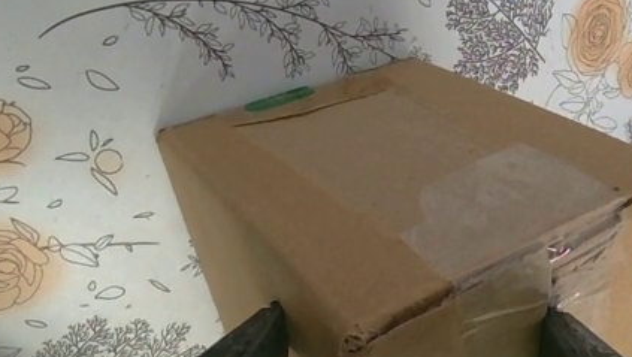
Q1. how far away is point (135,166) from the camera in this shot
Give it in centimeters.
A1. ~20.5 centimeters.

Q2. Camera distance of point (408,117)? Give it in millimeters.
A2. ~185 millimeters.

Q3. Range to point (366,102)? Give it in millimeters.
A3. ~201 millimeters.

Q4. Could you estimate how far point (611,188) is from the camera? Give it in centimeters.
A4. ~13.2 centimeters.

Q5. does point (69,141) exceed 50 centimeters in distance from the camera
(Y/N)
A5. N.

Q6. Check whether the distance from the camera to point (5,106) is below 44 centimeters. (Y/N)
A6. Y.

